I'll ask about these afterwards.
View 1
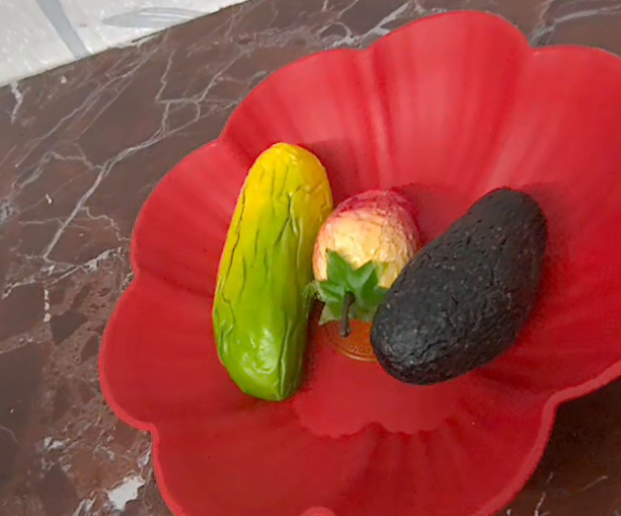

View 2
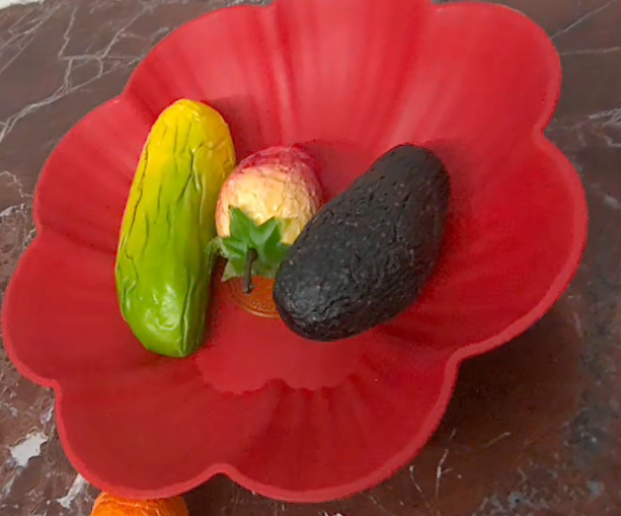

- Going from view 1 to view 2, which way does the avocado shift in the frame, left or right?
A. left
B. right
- A
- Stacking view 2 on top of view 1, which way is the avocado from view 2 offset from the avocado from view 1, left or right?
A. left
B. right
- A
